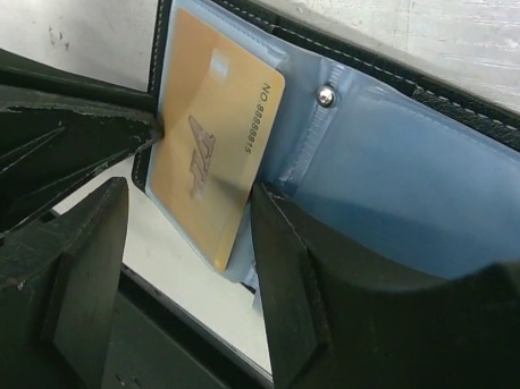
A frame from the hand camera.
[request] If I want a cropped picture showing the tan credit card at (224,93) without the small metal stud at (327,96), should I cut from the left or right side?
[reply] right
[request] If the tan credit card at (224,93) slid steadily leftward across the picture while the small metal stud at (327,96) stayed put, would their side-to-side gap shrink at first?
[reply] no
